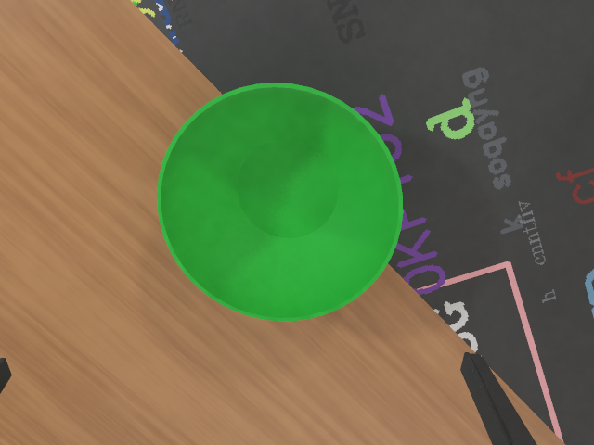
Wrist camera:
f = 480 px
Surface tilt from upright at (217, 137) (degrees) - 39°
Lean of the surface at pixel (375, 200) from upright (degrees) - 37°
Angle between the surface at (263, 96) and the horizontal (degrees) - 63°
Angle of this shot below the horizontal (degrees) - 71°
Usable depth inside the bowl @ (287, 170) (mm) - 32 mm
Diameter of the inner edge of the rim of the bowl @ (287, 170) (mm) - 88 mm
